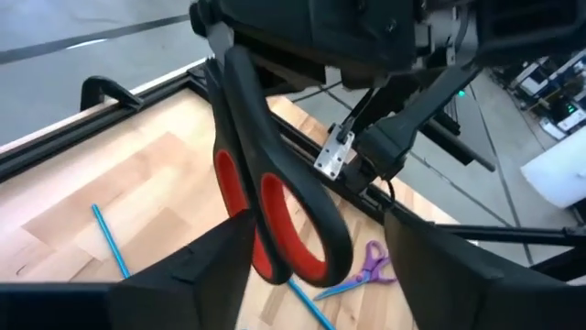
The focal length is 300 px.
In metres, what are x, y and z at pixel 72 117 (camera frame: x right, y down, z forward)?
(-0.302, -0.068, 0.398)

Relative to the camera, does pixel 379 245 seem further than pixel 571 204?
No

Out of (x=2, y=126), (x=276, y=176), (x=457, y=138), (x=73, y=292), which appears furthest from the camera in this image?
(x=2, y=126)

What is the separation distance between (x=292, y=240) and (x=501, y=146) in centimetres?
503.9

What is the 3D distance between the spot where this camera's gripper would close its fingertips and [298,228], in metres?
0.375

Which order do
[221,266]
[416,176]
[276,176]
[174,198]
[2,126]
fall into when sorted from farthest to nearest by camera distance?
1. [416,176]
2. [2,126]
3. [174,198]
4. [276,176]
5. [221,266]

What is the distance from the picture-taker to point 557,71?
176.30 inches

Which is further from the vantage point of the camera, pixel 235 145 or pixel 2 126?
pixel 2 126

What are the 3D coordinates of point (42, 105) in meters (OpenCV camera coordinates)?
(-1.159, -0.284, 1.343)

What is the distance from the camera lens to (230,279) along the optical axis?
0.077 meters

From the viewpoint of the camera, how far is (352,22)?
0.121m

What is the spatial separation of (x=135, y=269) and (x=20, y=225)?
119 millimetres

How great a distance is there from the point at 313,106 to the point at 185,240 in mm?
2294

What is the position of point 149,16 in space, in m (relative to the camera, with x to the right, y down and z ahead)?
(-1.108, -1.153, 2.231)

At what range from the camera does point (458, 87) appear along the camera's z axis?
1.495ft

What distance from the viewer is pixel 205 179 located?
447 mm

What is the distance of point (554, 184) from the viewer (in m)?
3.523

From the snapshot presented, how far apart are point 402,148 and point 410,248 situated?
0.407m

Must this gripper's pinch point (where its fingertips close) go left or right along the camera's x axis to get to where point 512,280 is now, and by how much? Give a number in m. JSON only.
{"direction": "right", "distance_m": 0.033}

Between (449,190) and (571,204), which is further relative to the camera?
(571,204)

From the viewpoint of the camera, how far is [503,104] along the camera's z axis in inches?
212.21

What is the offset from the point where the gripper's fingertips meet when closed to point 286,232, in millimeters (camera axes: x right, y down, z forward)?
(-14, 5, 1)

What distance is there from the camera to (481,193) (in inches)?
113.81

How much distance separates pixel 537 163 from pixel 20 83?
485.5 cm

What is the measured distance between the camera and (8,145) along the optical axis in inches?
13.23

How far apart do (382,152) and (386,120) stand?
0.053 meters

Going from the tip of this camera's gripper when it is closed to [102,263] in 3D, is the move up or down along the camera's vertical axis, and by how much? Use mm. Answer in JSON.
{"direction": "down", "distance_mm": 83}
